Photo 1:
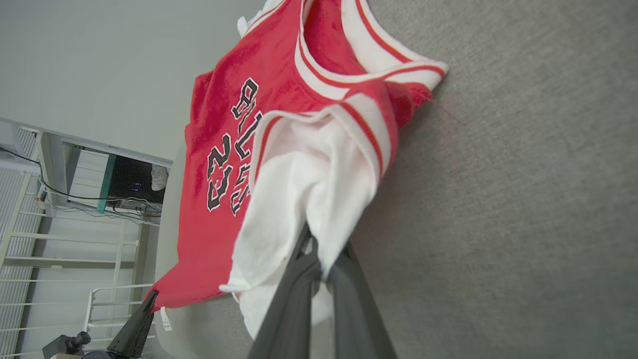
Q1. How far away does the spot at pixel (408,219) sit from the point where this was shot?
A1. 134 mm

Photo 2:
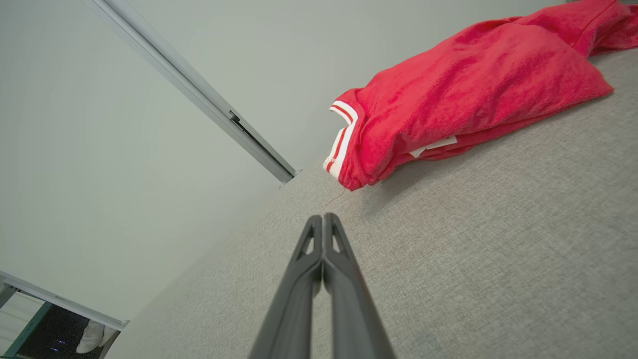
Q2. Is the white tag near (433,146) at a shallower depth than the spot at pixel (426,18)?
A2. yes

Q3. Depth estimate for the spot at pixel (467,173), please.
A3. 206 mm

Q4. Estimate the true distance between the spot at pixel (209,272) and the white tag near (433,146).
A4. 381 mm

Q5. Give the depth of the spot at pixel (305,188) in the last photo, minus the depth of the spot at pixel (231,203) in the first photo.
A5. 104 mm

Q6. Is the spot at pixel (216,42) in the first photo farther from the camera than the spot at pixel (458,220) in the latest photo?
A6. yes

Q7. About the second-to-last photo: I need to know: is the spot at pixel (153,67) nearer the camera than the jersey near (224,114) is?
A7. no

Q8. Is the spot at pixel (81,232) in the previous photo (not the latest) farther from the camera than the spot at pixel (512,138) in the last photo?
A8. yes

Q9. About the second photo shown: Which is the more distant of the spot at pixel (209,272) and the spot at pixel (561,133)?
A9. the spot at pixel (209,272)

